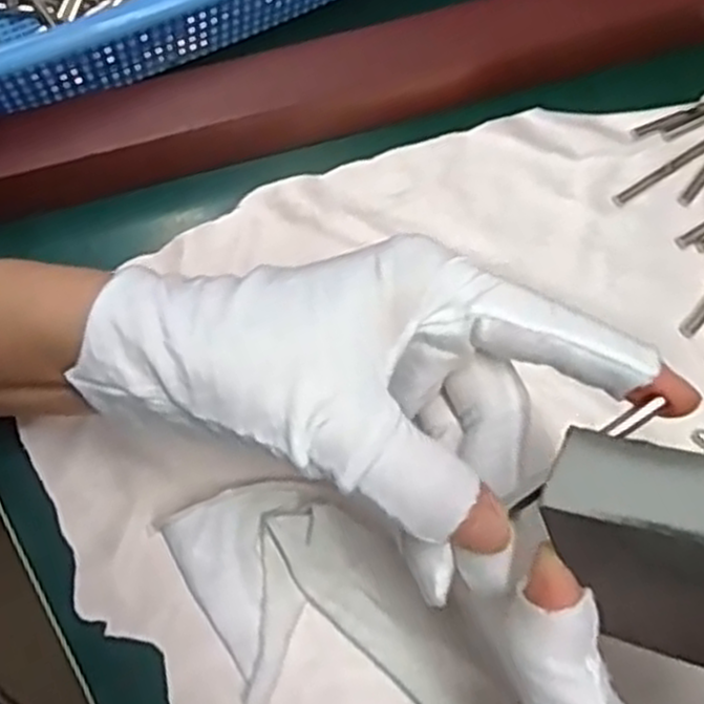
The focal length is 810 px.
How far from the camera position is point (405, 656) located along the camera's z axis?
11.20 inches

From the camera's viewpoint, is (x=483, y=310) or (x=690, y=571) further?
(x=483, y=310)

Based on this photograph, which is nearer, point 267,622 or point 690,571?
point 690,571

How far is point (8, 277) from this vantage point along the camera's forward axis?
9.43 inches

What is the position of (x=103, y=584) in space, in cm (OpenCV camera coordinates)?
(-8.6, 7.8, 28.6)

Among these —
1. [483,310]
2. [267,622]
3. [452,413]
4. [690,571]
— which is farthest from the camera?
[267,622]

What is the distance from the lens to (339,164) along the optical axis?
0.329 m

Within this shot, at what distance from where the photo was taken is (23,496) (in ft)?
0.972

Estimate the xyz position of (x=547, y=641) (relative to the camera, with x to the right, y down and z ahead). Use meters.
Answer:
(0.044, 0.065, 0.206)

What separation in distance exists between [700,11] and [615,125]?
0.195 ft

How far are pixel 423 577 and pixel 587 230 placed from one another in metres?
0.169

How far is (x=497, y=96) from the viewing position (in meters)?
0.338

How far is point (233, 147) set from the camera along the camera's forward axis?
0.313m

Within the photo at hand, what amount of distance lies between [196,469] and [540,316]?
146 millimetres

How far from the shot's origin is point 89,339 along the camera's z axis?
21.9cm

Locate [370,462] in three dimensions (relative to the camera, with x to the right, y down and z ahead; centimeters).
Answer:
(0.4, 2.5, 19.9)

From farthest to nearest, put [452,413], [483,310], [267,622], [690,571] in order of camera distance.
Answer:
[267,622], [452,413], [483,310], [690,571]

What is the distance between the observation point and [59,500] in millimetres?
289

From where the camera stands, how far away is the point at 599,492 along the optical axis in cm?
19.2

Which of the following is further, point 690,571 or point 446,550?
point 446,550

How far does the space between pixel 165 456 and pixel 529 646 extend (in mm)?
145

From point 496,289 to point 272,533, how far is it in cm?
12.5

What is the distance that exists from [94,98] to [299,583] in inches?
7.35
